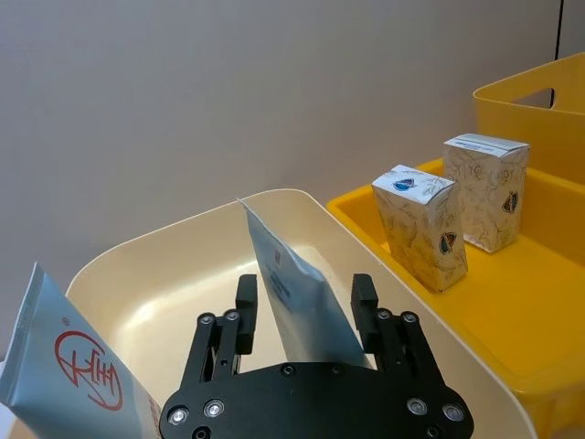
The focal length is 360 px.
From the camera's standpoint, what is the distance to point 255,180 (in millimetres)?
404

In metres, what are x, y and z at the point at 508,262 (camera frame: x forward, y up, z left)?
(0.326, -0.038, -0.198)

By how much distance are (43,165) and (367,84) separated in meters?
0.339

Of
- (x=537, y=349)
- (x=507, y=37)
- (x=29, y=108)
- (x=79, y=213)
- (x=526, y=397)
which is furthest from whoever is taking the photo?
(x=507, y=37)

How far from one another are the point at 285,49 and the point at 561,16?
0.361 meters

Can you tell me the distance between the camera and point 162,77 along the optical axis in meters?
0.335

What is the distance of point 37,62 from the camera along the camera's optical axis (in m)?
0.301

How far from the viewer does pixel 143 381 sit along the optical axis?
12.44 inches

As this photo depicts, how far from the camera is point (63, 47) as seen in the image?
0.993ft

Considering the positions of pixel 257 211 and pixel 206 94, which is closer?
pixel 206 94

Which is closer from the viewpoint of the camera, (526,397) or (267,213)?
(526,397)

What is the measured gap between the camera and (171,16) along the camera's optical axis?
0.318 metres

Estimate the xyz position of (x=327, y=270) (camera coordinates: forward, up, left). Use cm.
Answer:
(36.8, -5.0, -3.7)

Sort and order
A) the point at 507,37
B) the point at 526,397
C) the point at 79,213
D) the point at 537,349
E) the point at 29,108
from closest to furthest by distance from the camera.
the point at 526,397
the point at 537,349
the point at 29,108
the point at 79,213
the point at 507,37

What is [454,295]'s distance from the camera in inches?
12.07

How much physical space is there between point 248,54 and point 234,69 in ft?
0.063

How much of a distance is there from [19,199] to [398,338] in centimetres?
36.4

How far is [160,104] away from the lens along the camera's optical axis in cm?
34.4

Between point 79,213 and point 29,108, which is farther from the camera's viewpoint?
point 79,213

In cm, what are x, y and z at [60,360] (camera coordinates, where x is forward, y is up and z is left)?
(12.9, -5.1, 8.4)

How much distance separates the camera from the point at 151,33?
31.8 centimetres

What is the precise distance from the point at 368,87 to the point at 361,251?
0.212 meters

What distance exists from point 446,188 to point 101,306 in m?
0.338
